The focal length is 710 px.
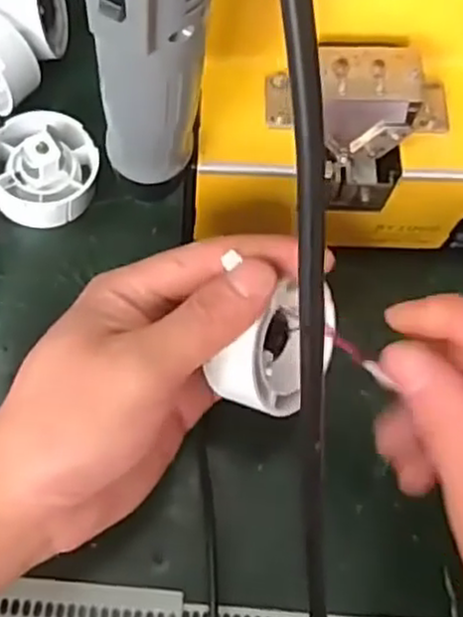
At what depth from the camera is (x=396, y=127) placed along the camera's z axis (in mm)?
285

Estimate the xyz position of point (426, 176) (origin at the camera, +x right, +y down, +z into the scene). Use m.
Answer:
(0.078, -0.055, 0.292)

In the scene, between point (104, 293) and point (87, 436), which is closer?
point (87, 436)

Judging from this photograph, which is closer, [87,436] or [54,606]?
[87,436]

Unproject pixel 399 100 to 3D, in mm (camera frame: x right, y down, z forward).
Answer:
(66, -83, 280)

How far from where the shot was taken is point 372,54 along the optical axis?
0.904ft

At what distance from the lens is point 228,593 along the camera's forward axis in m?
0.313

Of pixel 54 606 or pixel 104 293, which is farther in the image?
pixel 54 606

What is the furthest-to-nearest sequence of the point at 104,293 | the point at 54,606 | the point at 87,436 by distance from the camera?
the point at 54,606
the point at 104,293
the point at 87,436

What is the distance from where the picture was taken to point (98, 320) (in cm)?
24.5

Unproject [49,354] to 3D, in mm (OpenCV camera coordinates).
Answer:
(-62, 15, 239)

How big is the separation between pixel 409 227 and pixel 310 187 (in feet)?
0.700

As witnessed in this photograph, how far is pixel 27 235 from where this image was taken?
34.7 cm

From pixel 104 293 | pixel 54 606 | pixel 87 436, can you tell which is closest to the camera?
pixel 87 436

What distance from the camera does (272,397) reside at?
26.8 centimetres

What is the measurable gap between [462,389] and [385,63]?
128 millimetres

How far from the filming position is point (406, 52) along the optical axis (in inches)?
10.92

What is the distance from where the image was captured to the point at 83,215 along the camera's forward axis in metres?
0.354

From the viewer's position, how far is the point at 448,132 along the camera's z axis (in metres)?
0.295

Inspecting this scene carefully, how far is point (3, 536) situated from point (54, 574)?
0.225ft

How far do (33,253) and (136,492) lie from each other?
0.136 metres

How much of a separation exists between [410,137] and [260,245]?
0.089m
